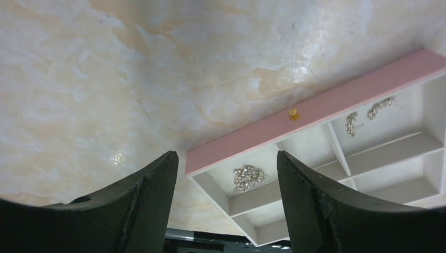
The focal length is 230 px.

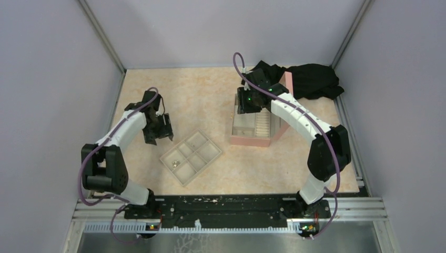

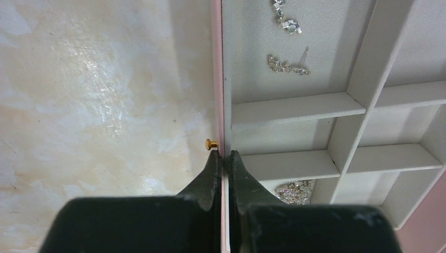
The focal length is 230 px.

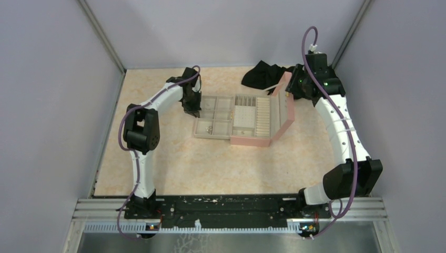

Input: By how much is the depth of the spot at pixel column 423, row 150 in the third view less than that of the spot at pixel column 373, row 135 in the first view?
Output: 5.3 centimeters.
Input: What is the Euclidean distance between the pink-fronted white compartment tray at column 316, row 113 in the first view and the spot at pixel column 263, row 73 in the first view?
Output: Around 5.3 centimeters.
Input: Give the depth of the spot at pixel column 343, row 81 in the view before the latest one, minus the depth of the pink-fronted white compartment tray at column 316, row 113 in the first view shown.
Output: -4.0 centimeters.
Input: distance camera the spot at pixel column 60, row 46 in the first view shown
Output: Around 16.2 centimeters.
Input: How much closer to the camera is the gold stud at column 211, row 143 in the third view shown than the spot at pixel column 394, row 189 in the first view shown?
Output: 11.3 centimeters.
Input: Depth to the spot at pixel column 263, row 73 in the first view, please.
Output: Around 18.2 centimeters.
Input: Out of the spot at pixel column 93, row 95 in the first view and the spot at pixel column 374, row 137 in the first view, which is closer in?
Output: The spot at pixel column 93, row 95 in the first view.
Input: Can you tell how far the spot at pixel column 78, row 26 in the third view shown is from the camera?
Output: Around 12.3 centimeters.
